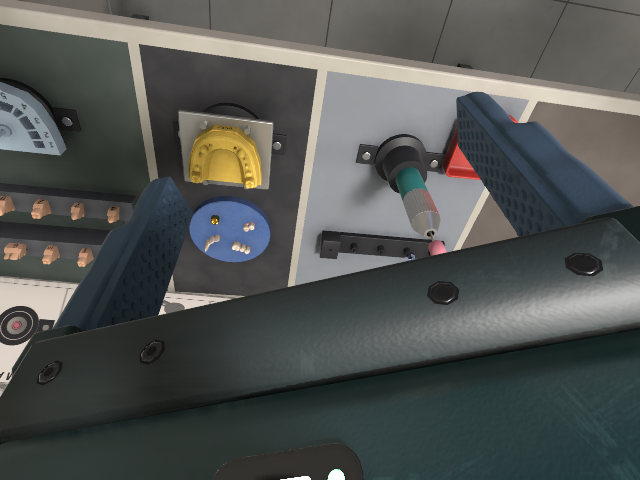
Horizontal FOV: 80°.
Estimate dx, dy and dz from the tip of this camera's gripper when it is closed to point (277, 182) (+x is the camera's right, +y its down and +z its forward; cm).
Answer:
(-4.9, -3.9, 31.5)

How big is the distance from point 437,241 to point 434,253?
1.2cm

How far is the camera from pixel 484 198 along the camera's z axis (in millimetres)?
493

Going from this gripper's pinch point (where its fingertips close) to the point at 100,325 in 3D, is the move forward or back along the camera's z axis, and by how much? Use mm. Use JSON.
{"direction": "back", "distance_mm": 52}

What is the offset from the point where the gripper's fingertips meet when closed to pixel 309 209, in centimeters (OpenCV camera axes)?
(-1.1, -0.8, 34.3)

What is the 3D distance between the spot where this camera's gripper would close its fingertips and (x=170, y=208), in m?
0.06

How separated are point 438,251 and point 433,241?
0.039 feet

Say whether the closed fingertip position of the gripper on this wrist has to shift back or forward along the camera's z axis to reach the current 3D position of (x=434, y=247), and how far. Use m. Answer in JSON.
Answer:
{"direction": "forward", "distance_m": 0.173}

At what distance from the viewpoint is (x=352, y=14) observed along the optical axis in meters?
1.07

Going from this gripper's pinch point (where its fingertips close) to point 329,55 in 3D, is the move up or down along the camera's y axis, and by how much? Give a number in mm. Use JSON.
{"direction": "up", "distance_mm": 149}

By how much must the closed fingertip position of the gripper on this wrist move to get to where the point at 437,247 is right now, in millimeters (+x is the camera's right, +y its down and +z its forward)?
(102, 37, 171)

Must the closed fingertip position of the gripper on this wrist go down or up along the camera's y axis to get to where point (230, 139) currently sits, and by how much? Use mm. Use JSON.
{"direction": "up", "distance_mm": 65}

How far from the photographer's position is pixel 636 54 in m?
1.17

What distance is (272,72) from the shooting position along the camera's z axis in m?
0.38

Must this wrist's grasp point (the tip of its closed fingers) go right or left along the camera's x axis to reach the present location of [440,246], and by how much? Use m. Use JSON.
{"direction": "right", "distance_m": 0.105}

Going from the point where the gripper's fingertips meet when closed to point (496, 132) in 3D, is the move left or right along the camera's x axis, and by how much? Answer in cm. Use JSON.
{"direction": "right", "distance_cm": 5.5}

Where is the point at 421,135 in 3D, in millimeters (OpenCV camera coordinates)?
(115, -118, 432)

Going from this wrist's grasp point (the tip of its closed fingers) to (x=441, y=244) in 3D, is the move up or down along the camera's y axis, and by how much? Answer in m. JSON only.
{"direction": "down", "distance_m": 0.035}

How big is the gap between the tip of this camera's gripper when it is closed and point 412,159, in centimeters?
27.9
